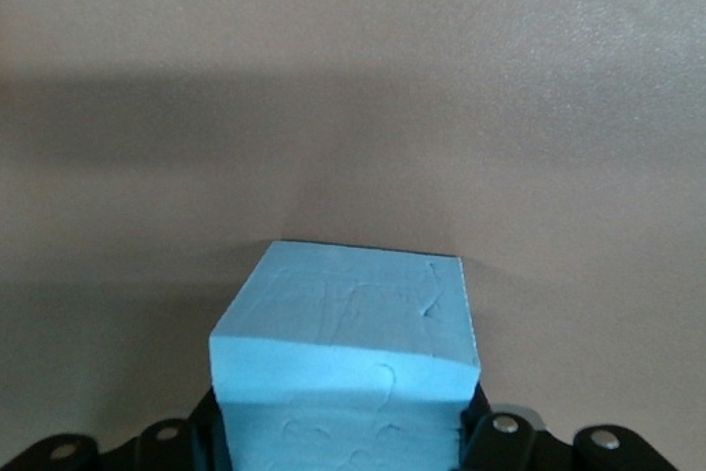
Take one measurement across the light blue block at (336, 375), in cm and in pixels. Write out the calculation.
True size ≈ 5.9 cm
Edges: (212, 375), (478, 375)
Apparent size = 478 - 212 = 266 px
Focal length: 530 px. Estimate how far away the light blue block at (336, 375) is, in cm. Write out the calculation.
Distance = focal length * true size / apparent size = 530 * 5.9 / 266 = 11.8 cm
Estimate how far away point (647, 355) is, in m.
0.18
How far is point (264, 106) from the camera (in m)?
0.17
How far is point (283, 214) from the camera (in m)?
0.17
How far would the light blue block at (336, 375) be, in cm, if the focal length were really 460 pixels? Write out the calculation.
Distance = focal length * true size / apparent size = 460 * 5.9 / 266 = 10.2 cm
